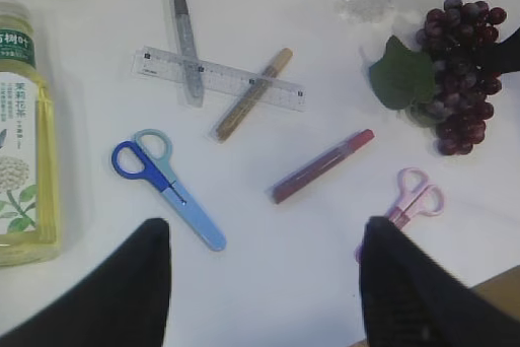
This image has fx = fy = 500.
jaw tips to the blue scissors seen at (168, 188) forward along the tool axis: 26.7 cm
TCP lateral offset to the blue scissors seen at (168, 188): 7.9 cm to the left
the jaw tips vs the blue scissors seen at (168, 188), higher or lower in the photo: lower
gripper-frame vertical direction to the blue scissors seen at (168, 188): down
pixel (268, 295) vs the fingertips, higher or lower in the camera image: lower
